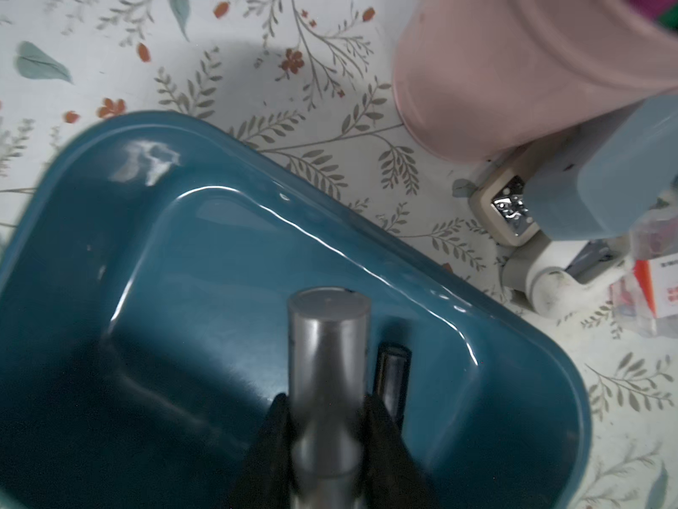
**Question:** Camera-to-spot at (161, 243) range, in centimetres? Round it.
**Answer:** 16 cm

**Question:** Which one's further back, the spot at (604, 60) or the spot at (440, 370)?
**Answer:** the spot at (440, 370)

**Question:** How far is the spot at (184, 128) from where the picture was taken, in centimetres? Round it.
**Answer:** 10 cm

